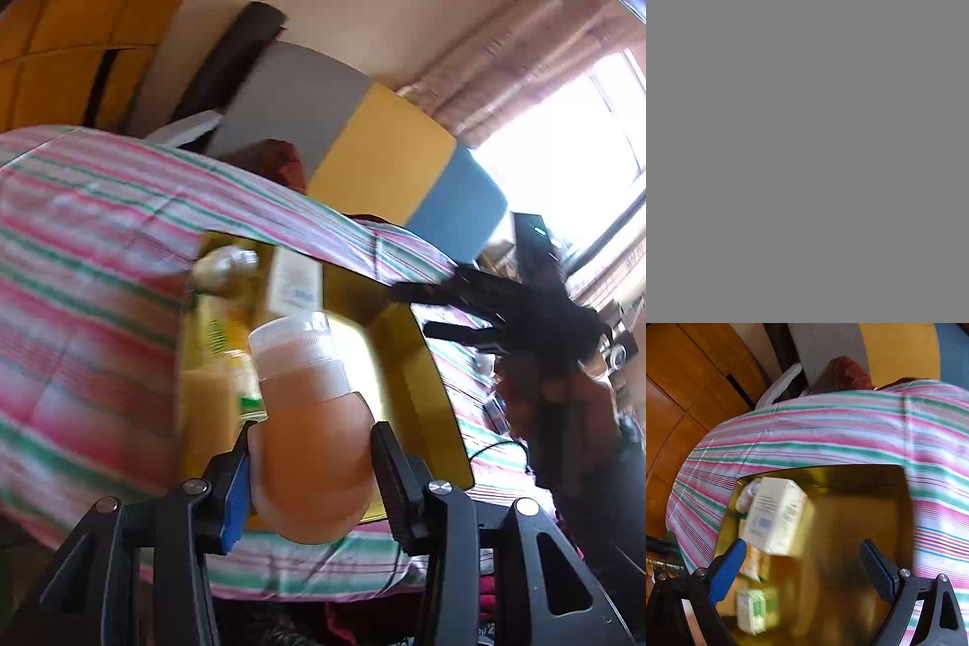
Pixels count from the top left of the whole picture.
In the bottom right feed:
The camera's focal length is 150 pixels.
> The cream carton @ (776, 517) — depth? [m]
0.179 meters
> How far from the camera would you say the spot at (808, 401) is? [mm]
369 millimeters
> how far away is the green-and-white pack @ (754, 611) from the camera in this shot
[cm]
15.5 centimeters
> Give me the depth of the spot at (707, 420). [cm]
74.7 centimeters
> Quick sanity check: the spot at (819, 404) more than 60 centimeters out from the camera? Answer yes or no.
no
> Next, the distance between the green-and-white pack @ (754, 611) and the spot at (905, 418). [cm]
43.6 centimeters
